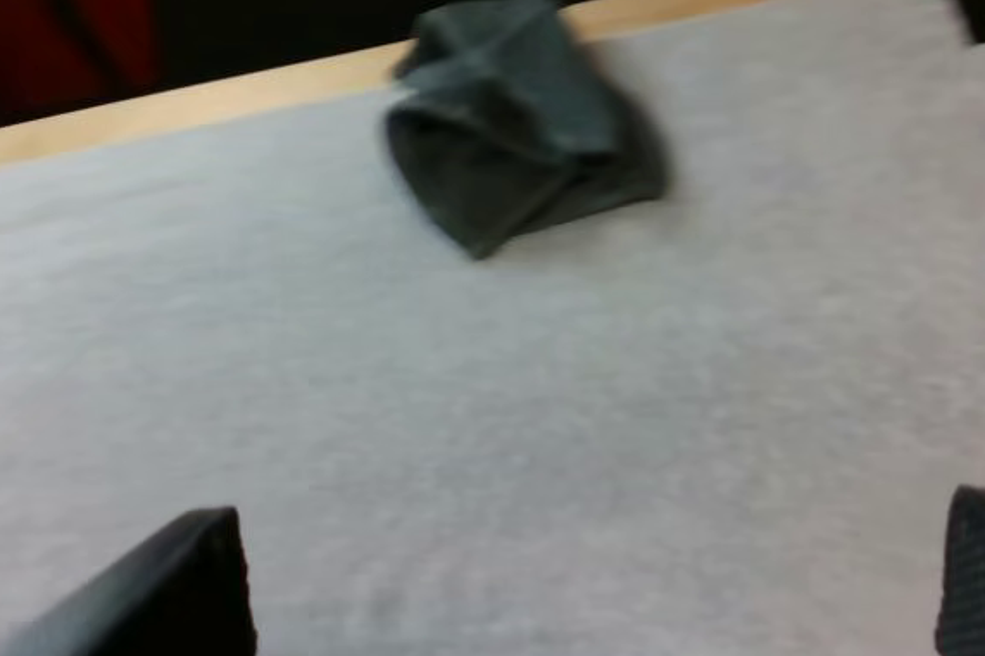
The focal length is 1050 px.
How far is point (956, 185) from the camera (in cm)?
53.2
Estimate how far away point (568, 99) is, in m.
0.618
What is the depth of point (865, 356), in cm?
47.4
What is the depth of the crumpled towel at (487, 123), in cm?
60.7
